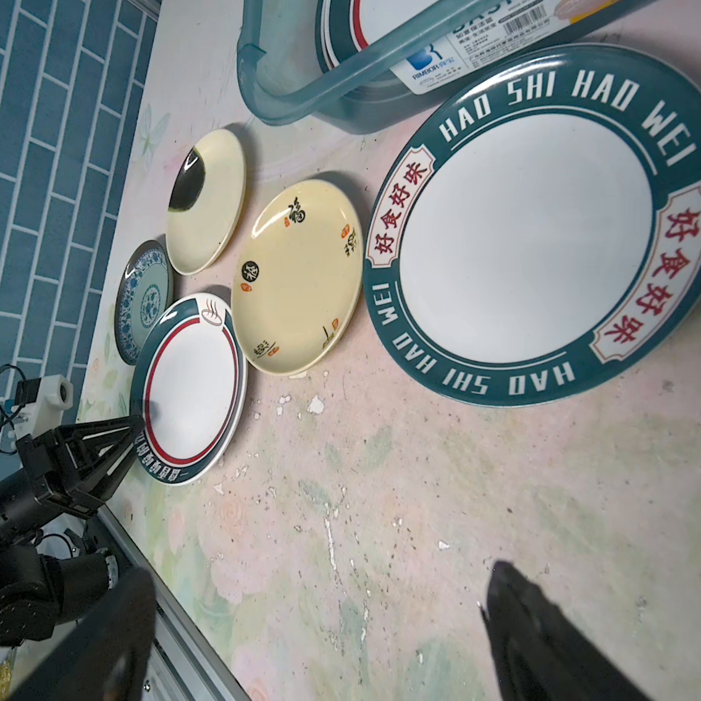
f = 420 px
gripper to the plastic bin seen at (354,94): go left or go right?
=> right
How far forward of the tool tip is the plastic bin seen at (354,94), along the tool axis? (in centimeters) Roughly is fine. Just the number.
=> 23
